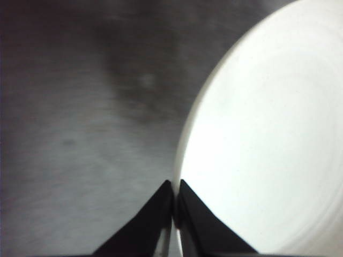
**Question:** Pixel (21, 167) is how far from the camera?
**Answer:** 19 centimetres

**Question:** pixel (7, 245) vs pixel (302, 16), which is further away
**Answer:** pixel (7, 245)

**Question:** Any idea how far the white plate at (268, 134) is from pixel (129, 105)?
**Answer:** 12 centimetres

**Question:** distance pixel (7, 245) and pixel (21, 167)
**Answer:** 7 centimetres

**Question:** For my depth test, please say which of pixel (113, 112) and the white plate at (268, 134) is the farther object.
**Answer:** pixel (113, 112)

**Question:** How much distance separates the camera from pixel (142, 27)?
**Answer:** 21 centimetres

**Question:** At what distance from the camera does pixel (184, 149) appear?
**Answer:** 11 centimetres

